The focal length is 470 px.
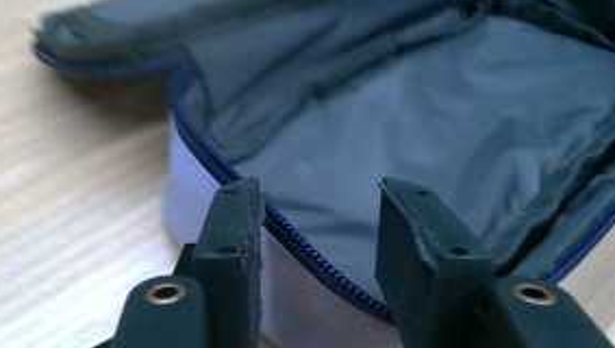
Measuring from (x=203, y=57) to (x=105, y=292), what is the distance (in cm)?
8.6

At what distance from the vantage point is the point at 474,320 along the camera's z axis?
0.07 m

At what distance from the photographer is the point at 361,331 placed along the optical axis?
98mm

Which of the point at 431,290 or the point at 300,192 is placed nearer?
the point at 431,290

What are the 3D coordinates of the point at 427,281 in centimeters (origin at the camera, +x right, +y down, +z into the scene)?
(1.9, 1.7, 7.6)

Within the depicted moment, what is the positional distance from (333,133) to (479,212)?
0.06 meters

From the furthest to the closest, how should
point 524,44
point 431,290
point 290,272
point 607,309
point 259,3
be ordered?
point 524,44 → point 259,3 → point 607,309 → point 290,272 → point 431,290

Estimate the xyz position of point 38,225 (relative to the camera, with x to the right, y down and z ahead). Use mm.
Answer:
(-89, 17, 149)

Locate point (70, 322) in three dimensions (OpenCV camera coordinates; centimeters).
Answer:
(-6.8, 4.3, 12.9)

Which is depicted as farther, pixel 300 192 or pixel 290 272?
pixel 300 192

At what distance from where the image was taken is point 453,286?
0.240ft

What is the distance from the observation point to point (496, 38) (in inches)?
9.39

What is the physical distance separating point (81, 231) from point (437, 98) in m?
0.15

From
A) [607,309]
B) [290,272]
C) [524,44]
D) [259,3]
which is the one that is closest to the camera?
[290,272]

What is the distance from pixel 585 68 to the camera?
0.22 metres

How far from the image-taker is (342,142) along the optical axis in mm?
183

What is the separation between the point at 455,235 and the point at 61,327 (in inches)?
4.40

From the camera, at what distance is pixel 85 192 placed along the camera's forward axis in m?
0.16

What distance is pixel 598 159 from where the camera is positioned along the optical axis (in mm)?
180

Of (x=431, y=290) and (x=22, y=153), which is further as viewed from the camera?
(x=22, y=153)

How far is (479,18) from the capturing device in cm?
24.6

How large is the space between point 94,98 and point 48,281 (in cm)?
8.5
